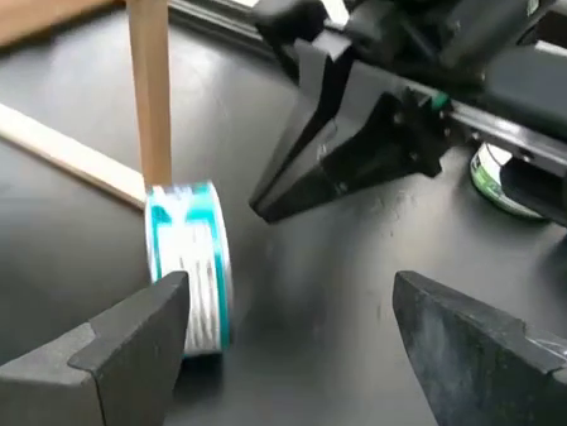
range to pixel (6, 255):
0.234 m
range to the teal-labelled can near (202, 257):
0.178 m
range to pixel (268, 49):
0.454 m
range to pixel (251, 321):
0.236 m
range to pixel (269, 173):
0.185 m
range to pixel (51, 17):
0.132 m
